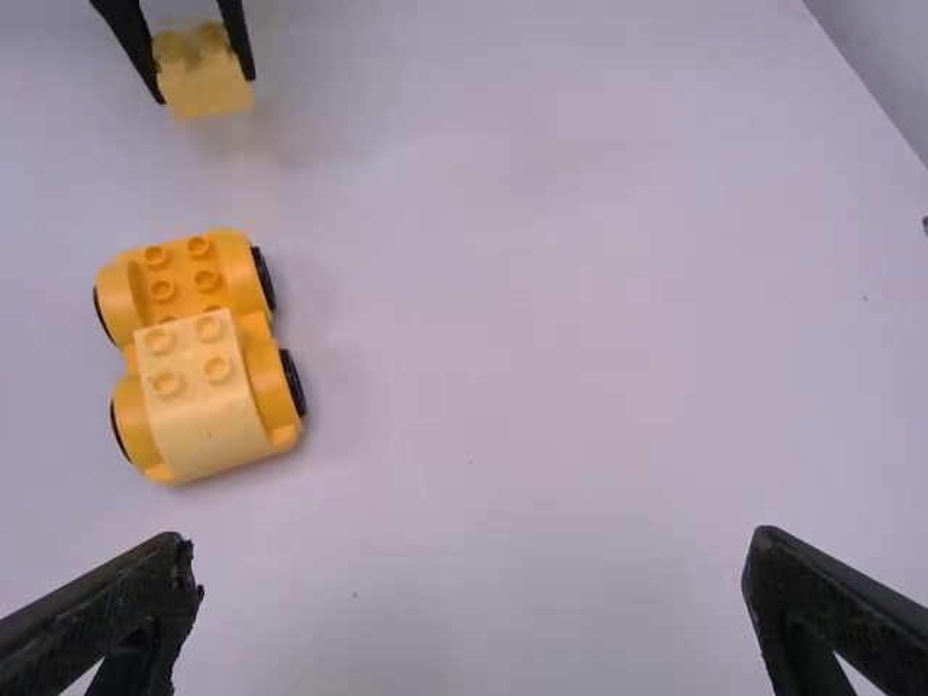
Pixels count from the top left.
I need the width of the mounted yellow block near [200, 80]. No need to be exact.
The real-world width of the mounted yellow block near [200, 80] is close to 3 centimetres.
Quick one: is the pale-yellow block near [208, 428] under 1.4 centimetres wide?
No.
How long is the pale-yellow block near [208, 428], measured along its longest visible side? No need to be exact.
The real-world length of the pale-yellow block near [208, 428] comes to approximately 5 centimetres.
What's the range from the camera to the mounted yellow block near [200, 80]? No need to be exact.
The range from the camera to the mounted yellow block near [200, 80] is 22 centimetres.
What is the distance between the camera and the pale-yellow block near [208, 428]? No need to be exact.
Looking through the camera, the pale-yellow block near [208, 428] is about 18 centimetres away.
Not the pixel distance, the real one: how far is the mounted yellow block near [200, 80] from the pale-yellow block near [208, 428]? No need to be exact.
Measured point to point, the mounted yellow block near [200, 80] and the pale-yellow block near [208, 428] are 14 centimetres apart.
